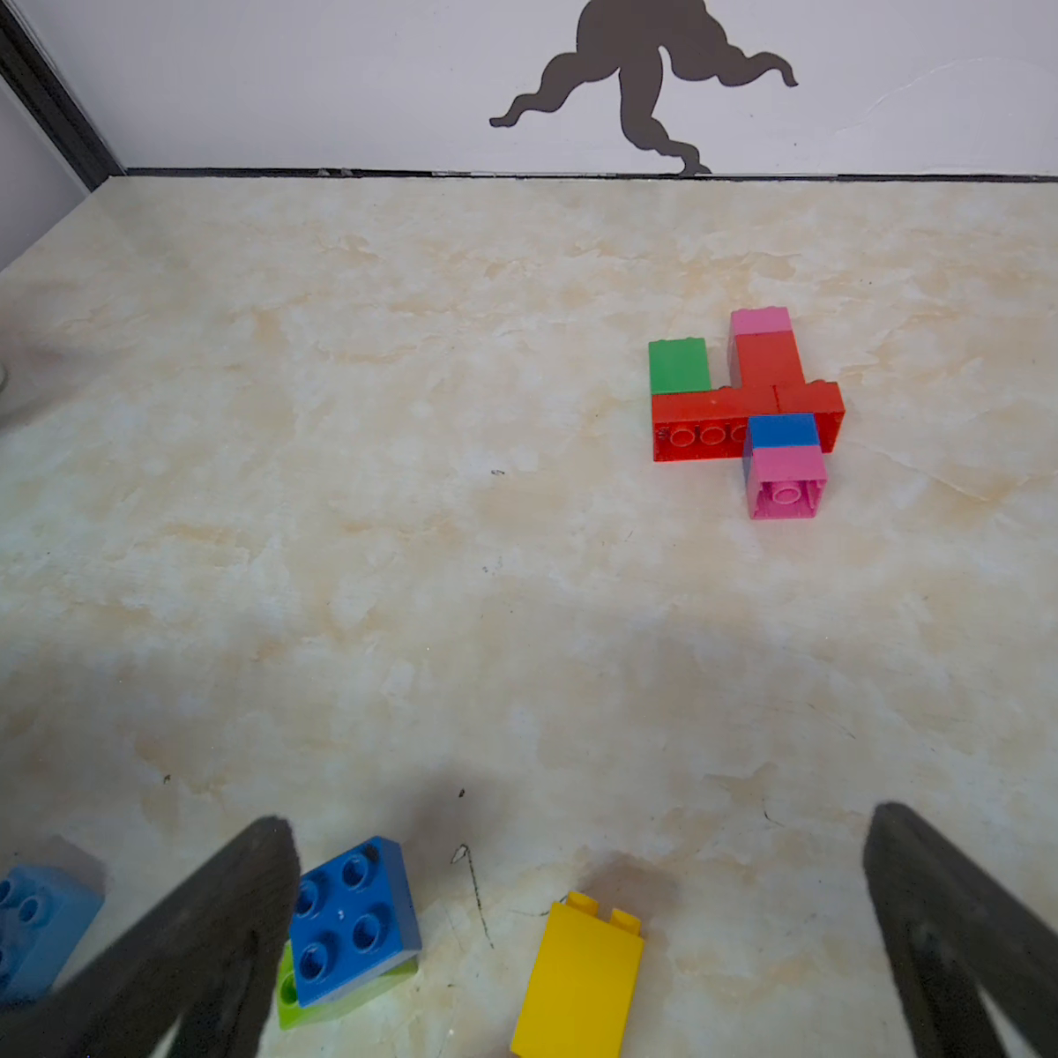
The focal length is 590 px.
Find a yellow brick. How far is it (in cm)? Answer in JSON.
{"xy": [582, 982], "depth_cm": 18.6}
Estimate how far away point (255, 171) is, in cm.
61.5
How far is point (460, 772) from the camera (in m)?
0.26
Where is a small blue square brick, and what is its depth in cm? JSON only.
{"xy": [353, 916], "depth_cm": 18.0}
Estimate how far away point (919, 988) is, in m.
0.08
